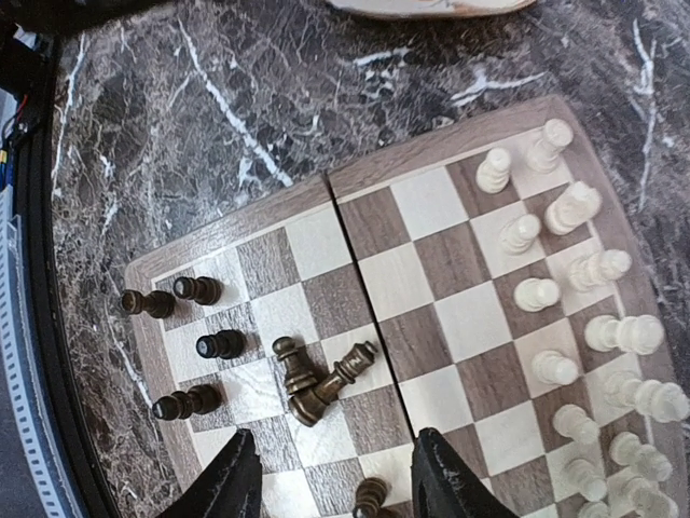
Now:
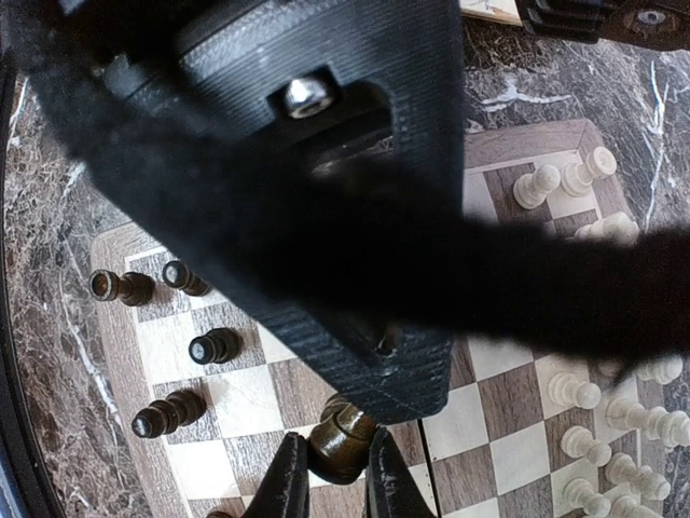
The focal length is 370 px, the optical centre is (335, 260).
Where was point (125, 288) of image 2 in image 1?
[150, 304]
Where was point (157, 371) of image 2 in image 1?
[182, 371]
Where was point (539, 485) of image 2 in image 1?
[534, 466]
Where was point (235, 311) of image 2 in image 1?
[238, 314]
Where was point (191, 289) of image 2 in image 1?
[199, 299]
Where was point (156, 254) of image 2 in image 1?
[175, 273]
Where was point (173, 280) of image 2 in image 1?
[181, 292]
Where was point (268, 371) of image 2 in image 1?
[269, 364]
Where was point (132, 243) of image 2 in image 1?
[155, 267]
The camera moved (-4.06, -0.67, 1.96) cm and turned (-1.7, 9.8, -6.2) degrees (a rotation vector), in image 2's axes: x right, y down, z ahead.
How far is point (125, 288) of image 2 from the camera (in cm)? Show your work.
Same point in image 1: (150, 304)
Lens distortion: too large to triangulate
Depth ≈ 14.5 cm
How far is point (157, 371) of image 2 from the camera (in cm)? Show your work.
Same point in image 1: (182, 371)
Lens distortion: too large to triangulate
Depth ≈ 15.7 cm
